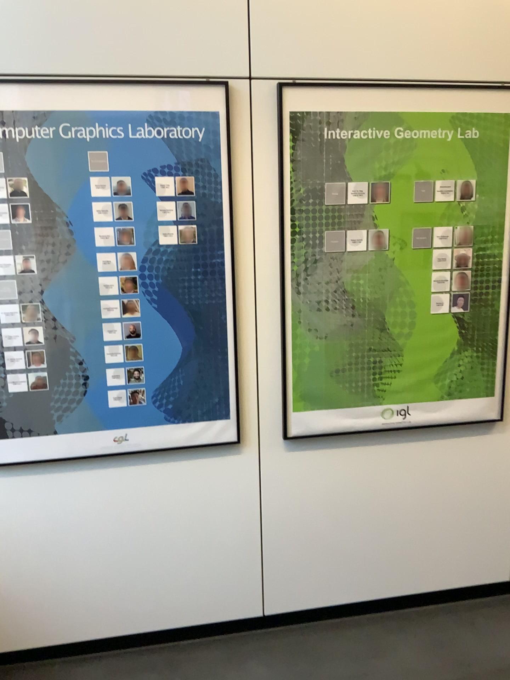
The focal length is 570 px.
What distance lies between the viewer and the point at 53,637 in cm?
220

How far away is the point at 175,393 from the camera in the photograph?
2.08m

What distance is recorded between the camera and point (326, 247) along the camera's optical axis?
2070mm

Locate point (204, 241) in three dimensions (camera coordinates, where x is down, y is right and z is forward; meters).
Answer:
(-0.32, -0.17, 2.00)

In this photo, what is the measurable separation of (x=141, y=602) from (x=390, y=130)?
2.04 metres

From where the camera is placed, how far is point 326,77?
6.50 feet

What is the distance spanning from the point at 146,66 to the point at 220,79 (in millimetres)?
250

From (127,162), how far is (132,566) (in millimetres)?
1511

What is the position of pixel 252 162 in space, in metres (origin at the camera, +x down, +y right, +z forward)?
(-0.60, -0.01, 1.99)

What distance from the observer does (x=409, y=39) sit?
2.02m

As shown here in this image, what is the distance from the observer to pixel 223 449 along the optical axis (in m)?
2.18

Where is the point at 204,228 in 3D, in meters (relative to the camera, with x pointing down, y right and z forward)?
(-0.37, -0.17, 1.99)

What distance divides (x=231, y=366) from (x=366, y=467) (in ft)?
2.34

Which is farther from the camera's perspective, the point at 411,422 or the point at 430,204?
the point at 411,422

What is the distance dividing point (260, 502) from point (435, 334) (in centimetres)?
95

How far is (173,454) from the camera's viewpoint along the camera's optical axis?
2.15 metres

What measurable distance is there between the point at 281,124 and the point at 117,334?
0.94 meters

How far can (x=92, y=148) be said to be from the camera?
1.88m

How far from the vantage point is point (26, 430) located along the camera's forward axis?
202 cm

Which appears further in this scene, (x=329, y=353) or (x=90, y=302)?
(x=329, y=353)

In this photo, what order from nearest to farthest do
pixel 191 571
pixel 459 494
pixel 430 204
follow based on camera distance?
pixel 430 204, pixel 191 571, pixel 459 494

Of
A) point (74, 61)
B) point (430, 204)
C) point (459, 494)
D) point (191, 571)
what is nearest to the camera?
point (74, 61)
